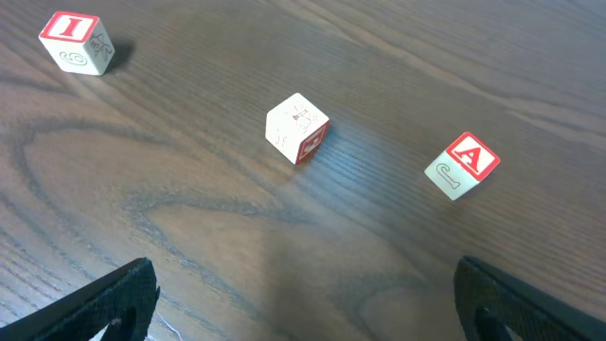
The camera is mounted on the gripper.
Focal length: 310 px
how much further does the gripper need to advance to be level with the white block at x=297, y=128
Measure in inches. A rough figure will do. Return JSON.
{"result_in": 5}
